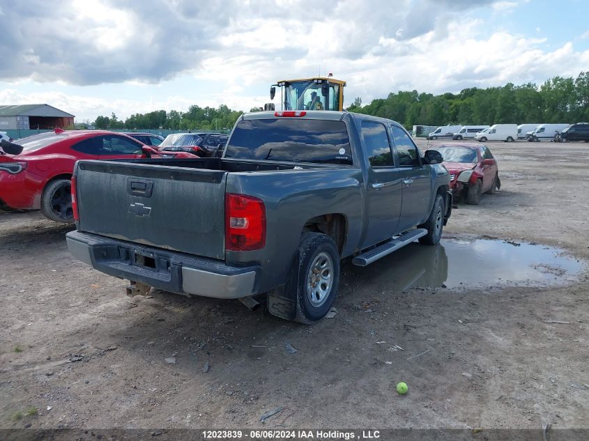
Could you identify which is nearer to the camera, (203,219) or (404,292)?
(203,219)

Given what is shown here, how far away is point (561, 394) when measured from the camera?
3.37 m

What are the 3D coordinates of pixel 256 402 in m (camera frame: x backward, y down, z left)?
(-3.23, 1.27, 0.27)

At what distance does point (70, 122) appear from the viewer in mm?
66438

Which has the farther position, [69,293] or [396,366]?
[69,293]

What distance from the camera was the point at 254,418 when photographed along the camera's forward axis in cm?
305

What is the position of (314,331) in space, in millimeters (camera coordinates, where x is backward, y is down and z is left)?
(-4348, 1041, -183)

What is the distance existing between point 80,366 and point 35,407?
0.57 m

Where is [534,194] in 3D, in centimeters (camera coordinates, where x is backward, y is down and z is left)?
(-1384, -77, -719)

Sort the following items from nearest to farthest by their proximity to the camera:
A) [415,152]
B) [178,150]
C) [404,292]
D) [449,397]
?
[449,397] → [404,292] → [415,152] → [178,150]

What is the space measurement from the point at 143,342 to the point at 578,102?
8937 centimetres

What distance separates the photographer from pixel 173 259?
372 centimetres

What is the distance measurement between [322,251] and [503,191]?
39.9 feet

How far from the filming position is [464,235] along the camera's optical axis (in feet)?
28.3

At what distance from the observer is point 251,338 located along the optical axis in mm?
4207

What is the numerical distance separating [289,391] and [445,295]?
2779 millimetres

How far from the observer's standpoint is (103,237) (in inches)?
169

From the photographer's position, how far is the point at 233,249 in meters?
3.54

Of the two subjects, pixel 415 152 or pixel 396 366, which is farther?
pixel 415 152

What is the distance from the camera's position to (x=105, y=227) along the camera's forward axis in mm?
4238

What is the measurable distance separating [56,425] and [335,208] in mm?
2831

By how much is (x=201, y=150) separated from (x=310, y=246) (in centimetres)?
927

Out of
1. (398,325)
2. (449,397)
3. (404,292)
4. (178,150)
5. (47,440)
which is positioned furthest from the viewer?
(178,150)
